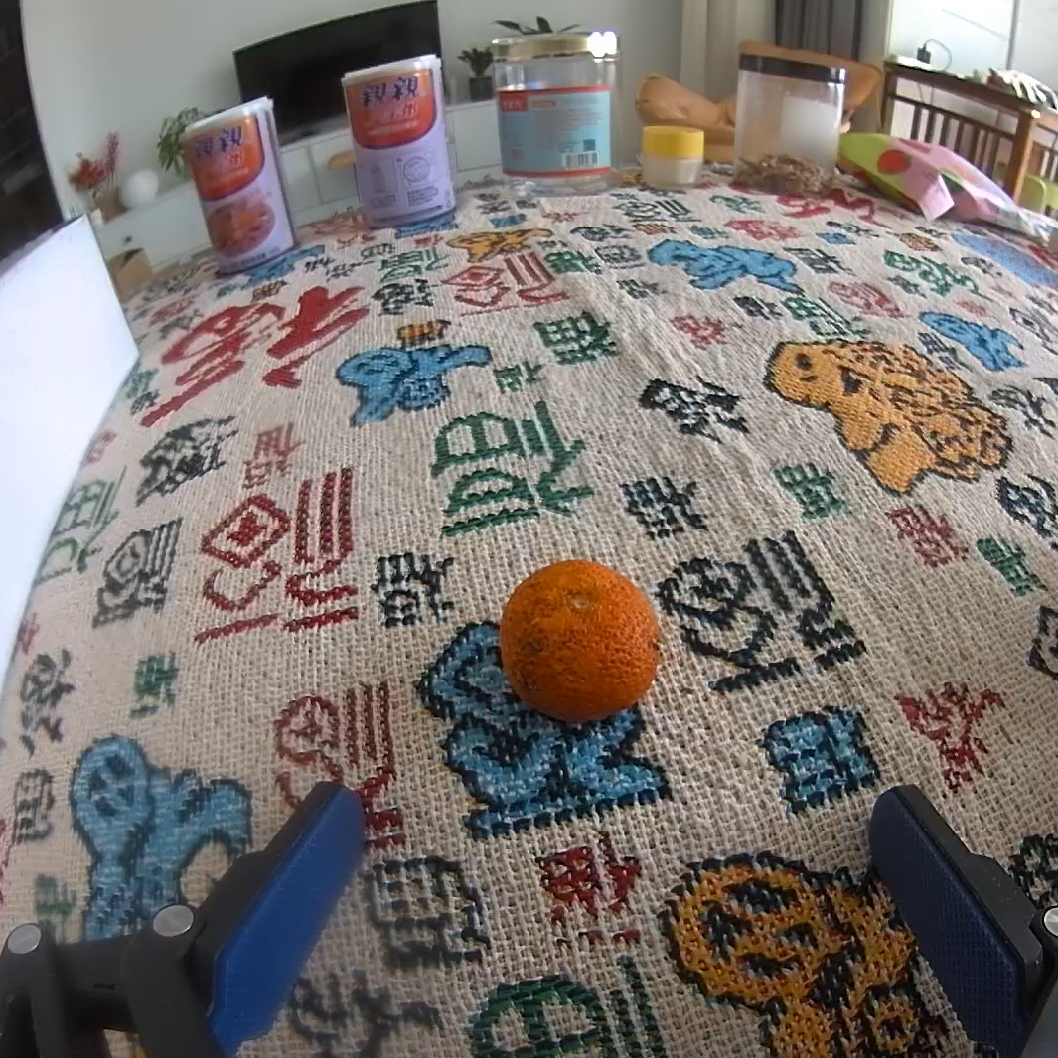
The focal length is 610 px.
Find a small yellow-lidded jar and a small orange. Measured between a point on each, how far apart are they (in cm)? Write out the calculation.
Small yellow-lidded jar: pixel (671, 149), depth ≈ 34.5 cm
Small orange: pixel (577, 634), depth ≈ 11.0 cm
Difference across the image ≈ 34.2 cm
Depth difference = 34.5 − 11.0 = 23.5 cm
Straight-line distance = √(difference across the image² + depth difference²) = √(34.2² + 23.5²) = 41.5 cm
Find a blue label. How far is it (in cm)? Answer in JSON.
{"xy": [549, 131], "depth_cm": 31.4}
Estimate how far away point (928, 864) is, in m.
0.083
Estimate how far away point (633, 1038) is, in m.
0.087
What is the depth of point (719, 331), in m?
0.223
